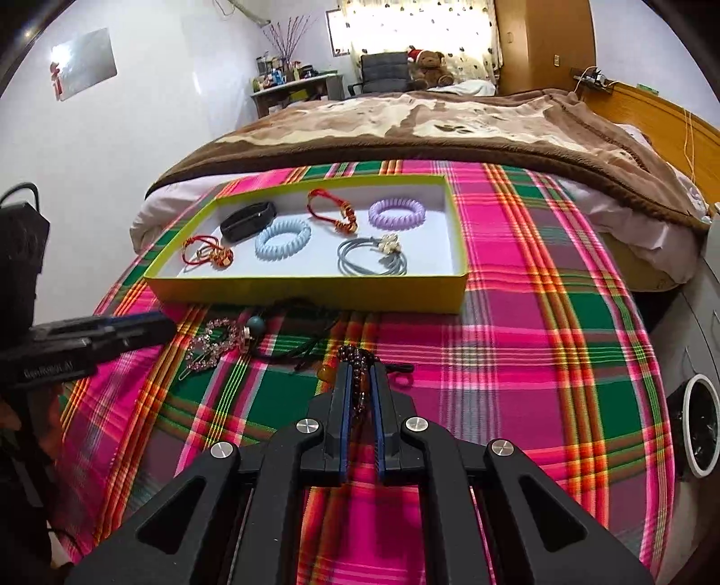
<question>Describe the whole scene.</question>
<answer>A bedroom is seen from behind a black two-fingered gripper, with a table covered in bright checked fabric in front of it. Bands and hair ties sit in a shallow box on the table, and more jewellery lies in front of the box. Behind the table are a bed with a brown patterned blanket, a desk, an office chair and a teddy bear by a curtained window.</answer>
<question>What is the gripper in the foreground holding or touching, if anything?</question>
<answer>It seems to have a dark beaded bracelet or cord between its fingertips.</answer>
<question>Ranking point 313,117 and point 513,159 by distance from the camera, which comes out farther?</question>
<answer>point 313,117</answer>
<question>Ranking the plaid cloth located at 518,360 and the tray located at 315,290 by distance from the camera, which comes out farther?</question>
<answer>tray</answer>
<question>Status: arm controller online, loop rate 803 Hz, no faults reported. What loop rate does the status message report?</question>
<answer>The reported loop rate is 803 Hz.</answer>
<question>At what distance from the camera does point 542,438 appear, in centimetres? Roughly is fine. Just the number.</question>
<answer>11</answer>
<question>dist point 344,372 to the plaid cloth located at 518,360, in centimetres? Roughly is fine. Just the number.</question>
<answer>11</answer>
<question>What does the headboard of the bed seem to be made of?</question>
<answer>The headboard seems to be made of wood.</answer>
